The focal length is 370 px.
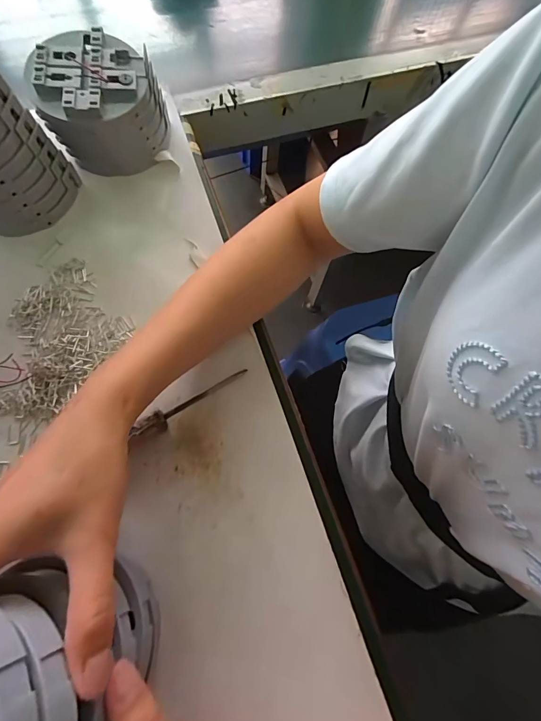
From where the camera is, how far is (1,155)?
0.259 metres

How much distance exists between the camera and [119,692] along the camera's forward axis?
0.183 m

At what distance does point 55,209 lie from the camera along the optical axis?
323 millimetres

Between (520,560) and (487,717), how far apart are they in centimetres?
33.4

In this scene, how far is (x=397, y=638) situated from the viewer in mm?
493

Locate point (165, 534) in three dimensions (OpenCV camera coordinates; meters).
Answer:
(-0.072, 0.113, 0.270)

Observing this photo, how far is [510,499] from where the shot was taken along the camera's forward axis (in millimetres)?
207

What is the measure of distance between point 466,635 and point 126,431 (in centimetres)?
50.1

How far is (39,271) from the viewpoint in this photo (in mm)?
318

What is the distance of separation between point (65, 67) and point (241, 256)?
0.232 meters

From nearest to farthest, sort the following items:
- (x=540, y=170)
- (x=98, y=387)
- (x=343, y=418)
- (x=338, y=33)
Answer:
(x=540, y=170), (x=98, y=387), (x=343, y=418), (x=338, y=33)

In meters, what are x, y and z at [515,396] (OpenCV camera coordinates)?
(0.111, 0.013, 0.173)

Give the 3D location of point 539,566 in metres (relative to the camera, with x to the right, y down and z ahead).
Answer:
(0.136, 0.100, 0.207)

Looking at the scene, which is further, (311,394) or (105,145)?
(311,394)

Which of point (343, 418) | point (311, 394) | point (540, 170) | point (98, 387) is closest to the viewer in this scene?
point (540, 170)

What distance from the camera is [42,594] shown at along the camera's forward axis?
194 millimetres

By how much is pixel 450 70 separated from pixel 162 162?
0.411 metres

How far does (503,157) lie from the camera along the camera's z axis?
0.160 m

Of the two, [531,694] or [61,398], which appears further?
[531,694]

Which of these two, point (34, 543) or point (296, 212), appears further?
point (296, 212)

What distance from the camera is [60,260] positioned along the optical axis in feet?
1.046

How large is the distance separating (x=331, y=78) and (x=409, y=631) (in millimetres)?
682

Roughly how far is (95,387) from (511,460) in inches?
8.78
